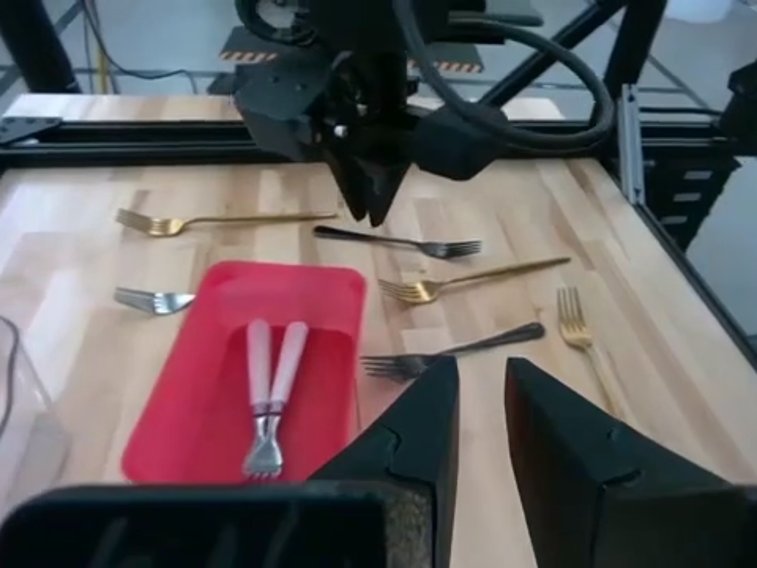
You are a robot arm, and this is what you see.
(1) Seen from the camera, in which direction would pushing the handle at <294, 341> sideways first bring it nearer to the gold fork at <420, 292>: left or right? Answer in JSON.
Solution: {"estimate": "right"}
(2) Would the claim 'the handle at <294, 341> sits to the left of the gold fork at <420, 292> from the camera's view' be accurate? Answer in JSON.
Solution: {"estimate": "yes"}
